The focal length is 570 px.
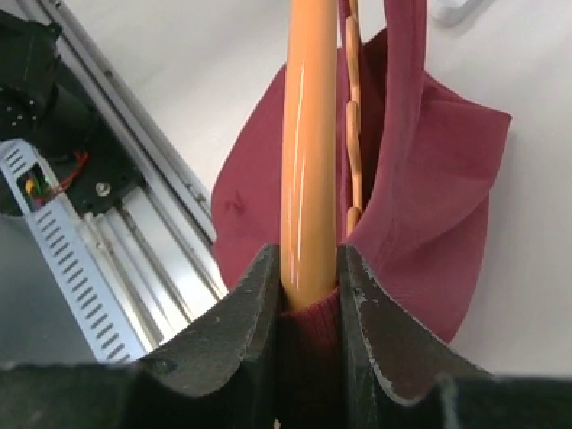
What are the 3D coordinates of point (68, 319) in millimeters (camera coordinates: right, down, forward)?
(-189, 91, 517)

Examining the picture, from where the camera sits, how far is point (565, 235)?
40.1 centimetres

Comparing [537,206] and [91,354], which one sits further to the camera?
[91,354]

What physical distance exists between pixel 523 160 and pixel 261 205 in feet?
0.70

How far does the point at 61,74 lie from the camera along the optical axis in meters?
0.63

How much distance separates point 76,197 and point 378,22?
1.086 ft

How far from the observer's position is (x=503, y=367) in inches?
15.26

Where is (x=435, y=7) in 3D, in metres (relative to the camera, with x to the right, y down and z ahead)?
(0.132, -0.183, 0.483)

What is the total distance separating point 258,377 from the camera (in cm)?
7.3

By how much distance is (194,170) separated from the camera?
530 mm

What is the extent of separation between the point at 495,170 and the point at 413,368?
0.35m

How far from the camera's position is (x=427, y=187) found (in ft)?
1.25

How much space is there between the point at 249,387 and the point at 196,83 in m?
0.53

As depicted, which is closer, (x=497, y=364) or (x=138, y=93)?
(x=497, y=364)

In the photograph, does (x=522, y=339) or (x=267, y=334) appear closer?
(x=267, y=334)

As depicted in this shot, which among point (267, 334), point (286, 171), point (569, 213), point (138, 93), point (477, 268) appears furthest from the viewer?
point (138, 93)

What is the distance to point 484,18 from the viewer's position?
0.48m

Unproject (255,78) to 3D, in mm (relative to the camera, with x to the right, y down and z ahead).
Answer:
(-29, -131, 544)

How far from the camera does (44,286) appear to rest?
53.8 centimetres

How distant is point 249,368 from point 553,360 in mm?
365

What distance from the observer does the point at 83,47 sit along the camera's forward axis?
0.64m

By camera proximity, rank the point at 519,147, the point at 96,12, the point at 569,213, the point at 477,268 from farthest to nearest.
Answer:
the point at 96,12, the point at 519,147, the point at 569,213, the point at 477,268

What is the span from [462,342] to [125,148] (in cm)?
36.0
